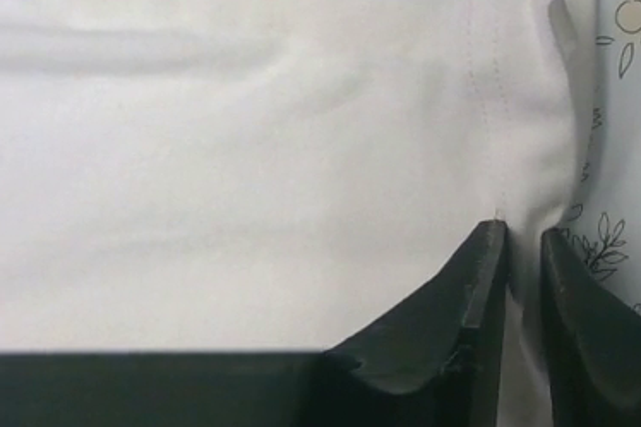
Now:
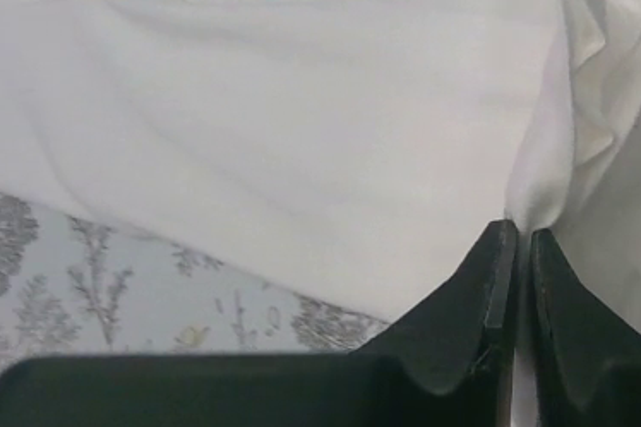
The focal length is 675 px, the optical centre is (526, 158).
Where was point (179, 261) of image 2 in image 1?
out of view
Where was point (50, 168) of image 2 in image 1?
out of view
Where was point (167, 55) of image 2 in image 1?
out of view
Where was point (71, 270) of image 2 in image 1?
out of view
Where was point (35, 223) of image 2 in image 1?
out of view
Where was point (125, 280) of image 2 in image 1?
out of view
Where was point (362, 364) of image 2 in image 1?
on the gripper
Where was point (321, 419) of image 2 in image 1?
on the gripper
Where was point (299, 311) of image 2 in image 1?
out of view
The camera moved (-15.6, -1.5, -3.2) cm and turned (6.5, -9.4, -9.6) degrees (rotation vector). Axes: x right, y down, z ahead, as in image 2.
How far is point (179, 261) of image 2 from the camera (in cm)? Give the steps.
Same point in image 1: out of view, so can't triangulate
Estimated depth ≈ 28.5 cm
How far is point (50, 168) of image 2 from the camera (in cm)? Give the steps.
Same point in image 1: out of view, so can't triangulate
Estimated depth ≈ 31.2 cm
